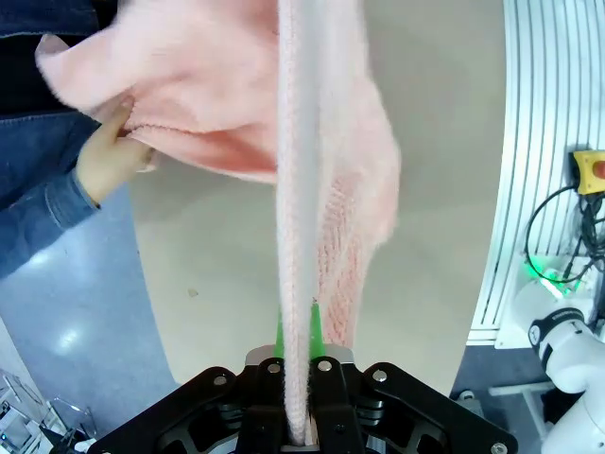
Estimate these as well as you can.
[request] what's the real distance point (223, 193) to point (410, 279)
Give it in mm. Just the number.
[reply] 320
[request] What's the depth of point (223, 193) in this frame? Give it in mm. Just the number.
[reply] 516
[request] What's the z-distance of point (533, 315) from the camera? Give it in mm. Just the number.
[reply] 559
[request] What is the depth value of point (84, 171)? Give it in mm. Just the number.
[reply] 358
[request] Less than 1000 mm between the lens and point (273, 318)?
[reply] yes
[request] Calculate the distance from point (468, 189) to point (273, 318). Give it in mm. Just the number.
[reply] 381
